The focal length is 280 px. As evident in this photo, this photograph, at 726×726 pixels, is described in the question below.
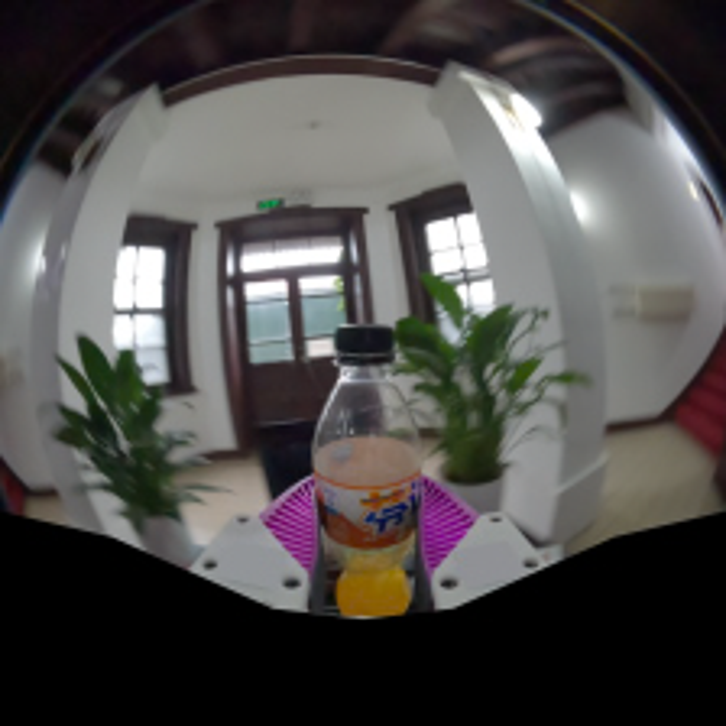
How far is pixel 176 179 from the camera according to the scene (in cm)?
213.4

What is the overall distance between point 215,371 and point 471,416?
10.838 feet

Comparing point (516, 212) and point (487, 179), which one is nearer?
point (516, 212)

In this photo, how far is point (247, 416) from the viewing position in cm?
341.5

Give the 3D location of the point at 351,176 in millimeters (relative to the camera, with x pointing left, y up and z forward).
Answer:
(168, 2366, 3065)

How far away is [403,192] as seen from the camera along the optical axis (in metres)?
3.351

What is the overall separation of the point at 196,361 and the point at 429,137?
3.737 meters

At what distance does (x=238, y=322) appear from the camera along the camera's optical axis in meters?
3.494

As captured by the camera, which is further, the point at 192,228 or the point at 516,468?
the point at 192,228

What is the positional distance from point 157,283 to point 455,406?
383.0 centimetres

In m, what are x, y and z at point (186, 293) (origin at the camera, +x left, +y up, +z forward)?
(2.227, 0.850, 2.951)

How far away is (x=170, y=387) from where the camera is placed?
295.6 cm

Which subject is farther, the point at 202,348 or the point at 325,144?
the point at 202,348

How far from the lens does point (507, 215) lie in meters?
1.085

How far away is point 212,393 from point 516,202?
11.544 ft

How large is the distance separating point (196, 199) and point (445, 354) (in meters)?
3.863

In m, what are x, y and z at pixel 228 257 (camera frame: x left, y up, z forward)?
(1.750, 1.333, 3.164)

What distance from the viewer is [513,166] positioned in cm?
94.1

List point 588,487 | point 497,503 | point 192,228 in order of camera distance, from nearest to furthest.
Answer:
point 497,503 < point 588,487 < point 192,228

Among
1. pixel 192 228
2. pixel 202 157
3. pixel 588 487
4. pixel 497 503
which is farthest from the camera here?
pixel 192 228

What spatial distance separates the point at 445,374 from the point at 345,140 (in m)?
2.904

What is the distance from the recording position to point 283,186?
306.7 cm

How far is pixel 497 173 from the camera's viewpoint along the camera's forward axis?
3.460ft
